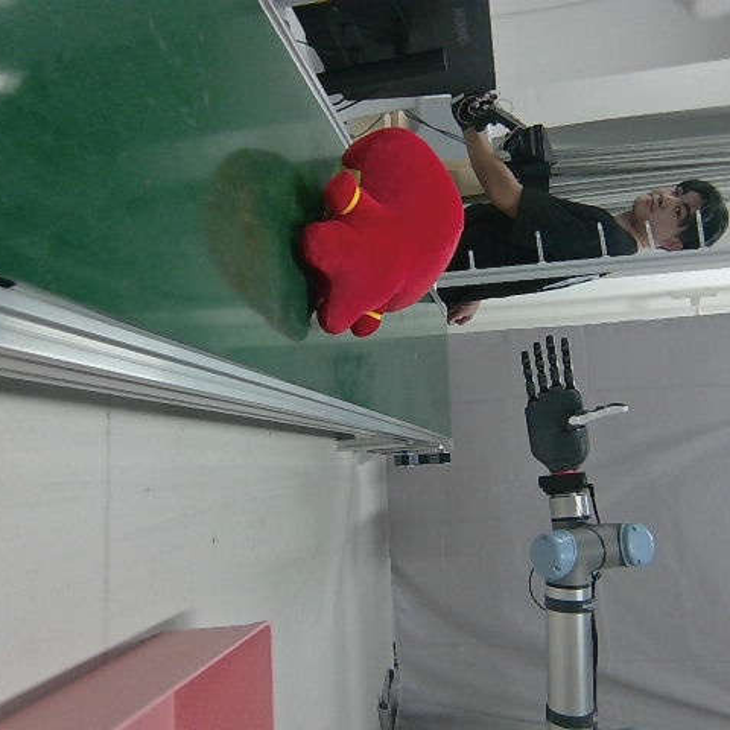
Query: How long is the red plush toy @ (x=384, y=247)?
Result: 6.5 in
